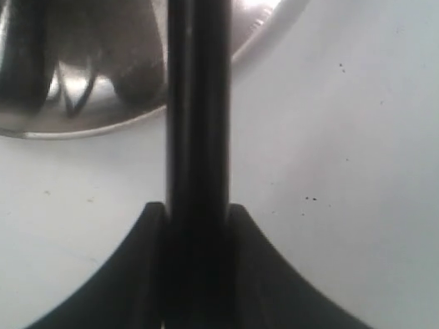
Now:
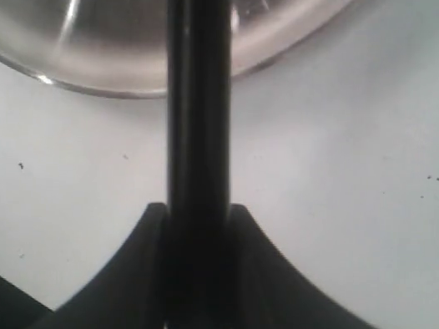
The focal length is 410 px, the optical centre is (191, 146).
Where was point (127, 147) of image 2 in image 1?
[55, 183]
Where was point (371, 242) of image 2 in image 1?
hidden
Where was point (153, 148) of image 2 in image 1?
[80, 184]
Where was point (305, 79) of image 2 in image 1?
hidden
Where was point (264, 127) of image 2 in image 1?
hidden
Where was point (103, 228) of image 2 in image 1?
[31, 262]
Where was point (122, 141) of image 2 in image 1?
[50, 178]
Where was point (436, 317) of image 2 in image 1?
hidden
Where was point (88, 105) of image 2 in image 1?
[17, 144]
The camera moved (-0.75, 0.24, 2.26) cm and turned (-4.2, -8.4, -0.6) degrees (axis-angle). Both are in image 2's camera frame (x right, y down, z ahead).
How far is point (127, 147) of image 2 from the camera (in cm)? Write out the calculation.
Same point in image 1: (55, 183)
Lens distortion: small
Without the rotation = (55, 183) rotated by (4.2, 8.4, 0.6) degrees = (119, 151)
Parallax in x = 119 - 127 = -8 px, too small to triangulate
Estimated depth ≈ 20.1 cm
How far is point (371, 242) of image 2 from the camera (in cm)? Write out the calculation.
Same point in image 1: hidden, so can't triangulate
Estimated depth ≈ 18.2 cm
